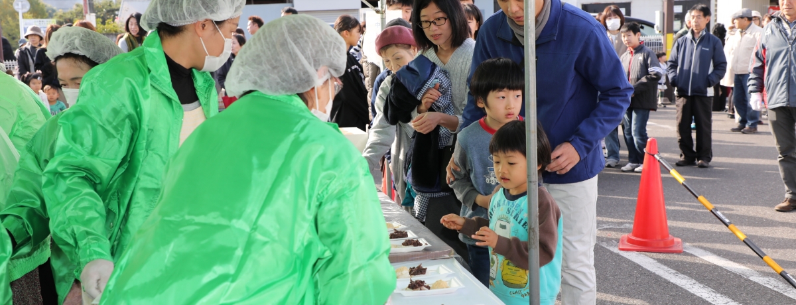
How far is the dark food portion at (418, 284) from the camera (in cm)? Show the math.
Opposite edges: (407, 286), (430, 287)
Actual size: about 8.5 cm
Size in pixels = sqrt((430 - 407)^2 + (287 - 286)^2) = 23 px
Focal length: about 650 px
Depth = focal length * actual size / size in pixels = 650 * 8.5 / 23 = 240.2 cm
